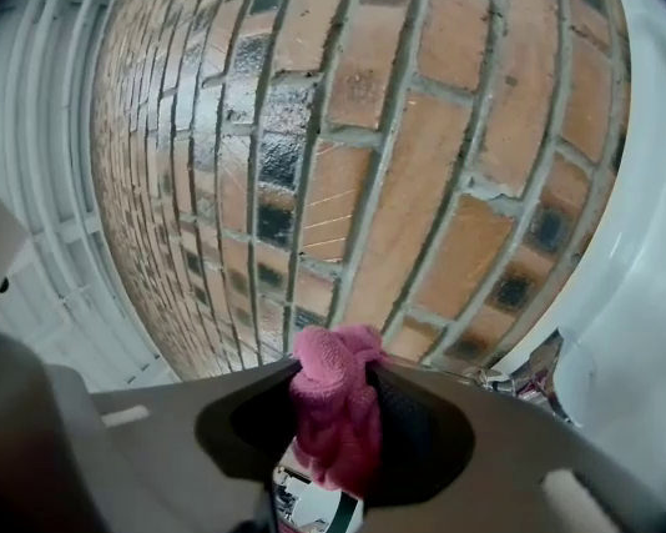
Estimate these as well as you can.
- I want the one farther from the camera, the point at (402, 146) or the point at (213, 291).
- the point at (213, 291)
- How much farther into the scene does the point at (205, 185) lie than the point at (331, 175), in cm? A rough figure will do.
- 6 centimetres
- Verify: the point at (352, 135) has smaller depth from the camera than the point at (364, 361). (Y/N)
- N
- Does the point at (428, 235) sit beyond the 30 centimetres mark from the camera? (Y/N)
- N
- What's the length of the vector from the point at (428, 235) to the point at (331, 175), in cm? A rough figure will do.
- 9 centimetres
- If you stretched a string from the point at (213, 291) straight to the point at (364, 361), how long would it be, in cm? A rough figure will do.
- 31 centimetres
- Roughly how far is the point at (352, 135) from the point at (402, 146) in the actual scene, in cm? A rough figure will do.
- 4 centimetres
